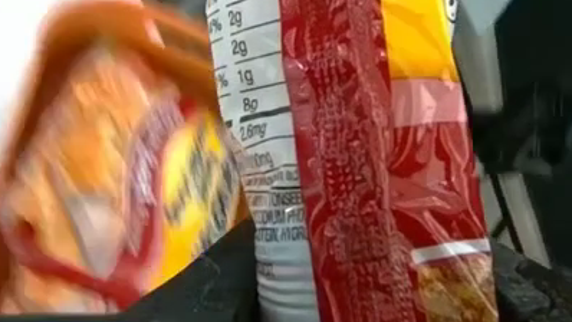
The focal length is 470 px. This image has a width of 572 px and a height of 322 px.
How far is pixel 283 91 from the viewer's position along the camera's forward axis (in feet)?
0.22

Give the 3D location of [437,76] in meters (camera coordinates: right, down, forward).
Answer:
(0.020, -0.011, 0.060)

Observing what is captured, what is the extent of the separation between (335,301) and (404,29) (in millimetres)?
37

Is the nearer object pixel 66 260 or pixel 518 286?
pixel 518 286

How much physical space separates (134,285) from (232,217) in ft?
0.21

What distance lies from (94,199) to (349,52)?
0.18 meters

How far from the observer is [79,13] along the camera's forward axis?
0.22 metres

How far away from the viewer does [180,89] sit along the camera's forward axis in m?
0.26

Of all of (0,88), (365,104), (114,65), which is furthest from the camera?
(0,88)

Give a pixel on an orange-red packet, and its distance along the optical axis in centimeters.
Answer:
(364, 91), 6.0 centimeters

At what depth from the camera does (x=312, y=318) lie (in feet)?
0.21

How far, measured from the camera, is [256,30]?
68mm

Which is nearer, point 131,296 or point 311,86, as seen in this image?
point 311,86

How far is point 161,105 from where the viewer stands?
0.791ft

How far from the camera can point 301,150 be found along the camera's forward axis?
0.211 ft

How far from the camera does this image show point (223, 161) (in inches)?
10.43

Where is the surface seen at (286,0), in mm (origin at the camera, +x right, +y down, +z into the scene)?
(0, -23, 66)
